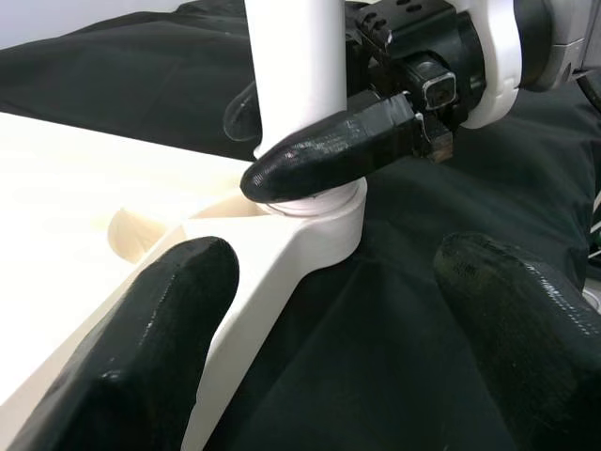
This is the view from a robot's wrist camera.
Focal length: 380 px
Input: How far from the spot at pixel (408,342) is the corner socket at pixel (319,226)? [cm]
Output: My estimate is 7.2 centimeters.
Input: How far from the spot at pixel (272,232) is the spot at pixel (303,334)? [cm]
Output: My estimate is 5.6 centimeters.
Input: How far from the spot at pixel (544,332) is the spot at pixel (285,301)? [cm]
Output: My estimate is 13.8 centimeters.
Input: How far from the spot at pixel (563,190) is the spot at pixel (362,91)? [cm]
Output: My estimate is 19.5 centimeters.
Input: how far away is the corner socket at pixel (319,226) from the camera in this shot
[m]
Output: Its depth is about 0.191 meters.
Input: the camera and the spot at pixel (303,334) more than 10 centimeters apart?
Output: Yep.
